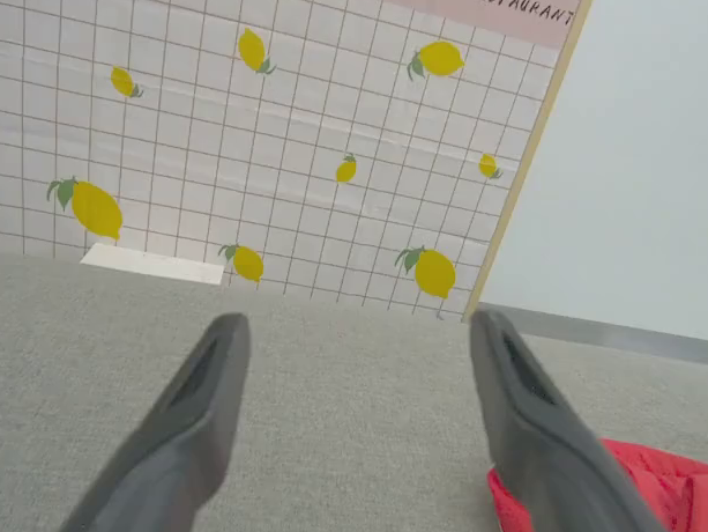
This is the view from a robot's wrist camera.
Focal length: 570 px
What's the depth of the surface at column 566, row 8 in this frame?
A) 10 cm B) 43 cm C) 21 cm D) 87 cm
D
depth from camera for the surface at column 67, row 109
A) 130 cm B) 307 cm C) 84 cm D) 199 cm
C
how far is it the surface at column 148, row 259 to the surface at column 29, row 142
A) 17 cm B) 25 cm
B
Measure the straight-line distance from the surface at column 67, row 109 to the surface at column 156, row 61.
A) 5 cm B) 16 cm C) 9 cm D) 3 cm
B
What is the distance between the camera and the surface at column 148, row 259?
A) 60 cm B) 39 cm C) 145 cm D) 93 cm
D
